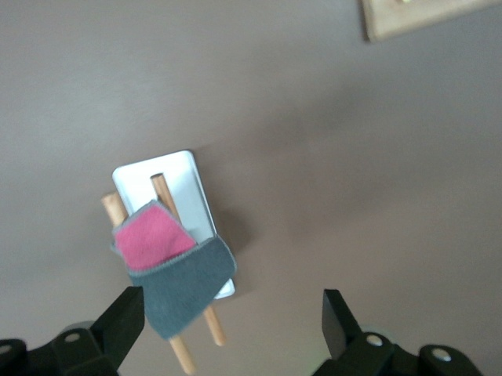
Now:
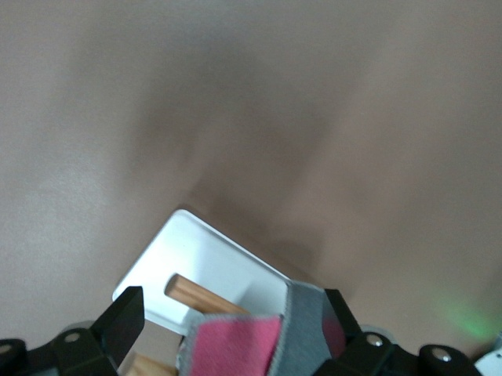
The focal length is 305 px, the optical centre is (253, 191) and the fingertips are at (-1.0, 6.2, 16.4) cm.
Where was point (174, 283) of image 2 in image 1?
[158, 175]
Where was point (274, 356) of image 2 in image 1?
[177, 256]
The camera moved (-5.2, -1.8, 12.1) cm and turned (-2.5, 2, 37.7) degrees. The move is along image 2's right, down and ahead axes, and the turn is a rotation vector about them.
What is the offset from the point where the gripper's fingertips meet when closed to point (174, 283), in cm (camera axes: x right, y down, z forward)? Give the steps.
In image 1: (158, 175)
Lens distortion: small
Without the rotation = (158, 175) rotated by (2.5, -2, -37.7) degrees = (153, 228)
Shift in y = 228 - 283 = -55 px
Pixels from centre = 228 - 191 = 37 px
Depth = (focal length · move down - pixels from centre · move ahead) / shift = (305 · (-1.8) - 37 · 12.1) / (-55) = (-549 - 447.7) / (-55) = -996.7 / (-55) = 18.1 cm
Right of the camera = (x - centre x) · depth / focal length = (174 - 253) · 18.1 / 305 = -4.7 cm
Down from the camera = (y - centre y) · depth / focal length = (283 - 191) · 18.1 / 305 = 5.5 cm
Offset = (right, down, depth) - fingertips = (-4.7, 5.5, 18.1) - (-1.0, 6.2, 16.4) = (-3.7, -0.7, 1.7) cm
Is that point where the fingertips would close? no
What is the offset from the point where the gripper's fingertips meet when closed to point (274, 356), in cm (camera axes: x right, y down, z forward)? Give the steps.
In image 1: (177, 256)
Lens distortion: small
Without the rotation = (177, 256) rotated by (2.5, -2, -37.7) degrees = (219, 279)
Shift in y = 279 - 356 = -77 px
Pixels from centre = 279 - 191 = 88 px
Depth = (focal length · move down - pixels from centre · move ahead) / shift = (305 · (-1.8) - 88 · 12.1) / (-77) = (-549 - 1064.8) / (-77) = -1613.8 / (-77) = 21.0 cm
Right of the camera = (x - centre x) · depth / focal length = (274 - 253) · 21.0 / 305 = 1.4 cm
Down from the camera = (y - centre y) · depth / focal length = (356 - 191) · 21.0 / 305 = 11.4 cm
Offset = (right, down, depth) - fingertips = (1.4, 11.4, 21.0) - (-1.0, 6.2, 16.4) = (2.4, 5.2, 4.6) cm
Is that point where the fingertips would close? no
